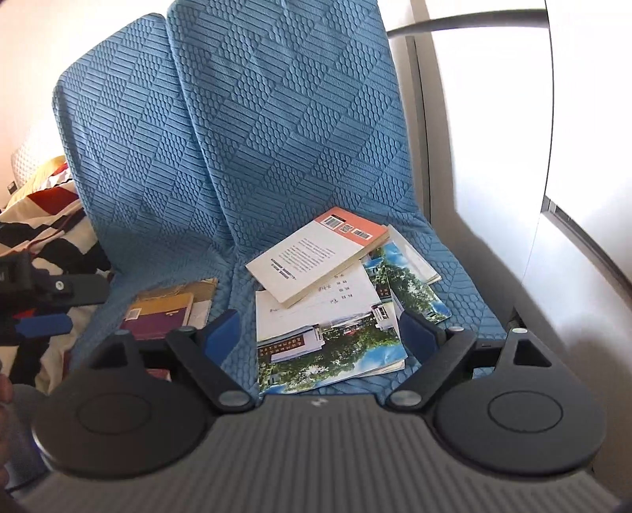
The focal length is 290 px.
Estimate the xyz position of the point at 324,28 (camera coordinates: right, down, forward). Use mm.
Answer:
(11, -355, 375)

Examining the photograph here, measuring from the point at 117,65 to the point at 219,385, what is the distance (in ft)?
1.932

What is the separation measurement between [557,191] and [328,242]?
0.347 m

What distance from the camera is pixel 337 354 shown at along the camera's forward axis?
0.307 meters

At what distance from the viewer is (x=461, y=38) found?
1.084 ft

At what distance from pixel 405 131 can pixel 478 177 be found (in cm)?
15.1

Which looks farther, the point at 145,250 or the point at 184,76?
the point at 145,250

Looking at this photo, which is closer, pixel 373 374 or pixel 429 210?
pixel 373 374

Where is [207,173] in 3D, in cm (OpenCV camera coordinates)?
(-19.4, -12.8, 47.2)

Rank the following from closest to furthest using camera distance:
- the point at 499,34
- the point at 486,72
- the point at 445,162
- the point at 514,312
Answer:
1. the point at 499,34
2. the point at 486,72
3. the point at 514,312
4. the point at 445,162

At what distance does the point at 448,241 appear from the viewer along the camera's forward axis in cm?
60.7

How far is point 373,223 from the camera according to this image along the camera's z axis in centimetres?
46.4

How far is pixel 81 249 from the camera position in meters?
0.494

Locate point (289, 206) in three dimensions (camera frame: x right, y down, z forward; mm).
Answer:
(-51, -71, 509)

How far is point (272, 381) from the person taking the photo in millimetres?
296

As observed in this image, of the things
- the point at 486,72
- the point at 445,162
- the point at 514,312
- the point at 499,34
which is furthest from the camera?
the point at 445,162

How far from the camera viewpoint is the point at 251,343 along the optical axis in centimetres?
35.1

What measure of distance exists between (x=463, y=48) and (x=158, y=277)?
0.693m

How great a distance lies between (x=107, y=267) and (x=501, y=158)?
81.5 centimetres

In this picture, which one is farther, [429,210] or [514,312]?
[429,210]

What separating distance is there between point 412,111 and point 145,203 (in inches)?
22.60

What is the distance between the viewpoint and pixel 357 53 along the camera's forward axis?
402 millimetres

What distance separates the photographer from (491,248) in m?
0.454
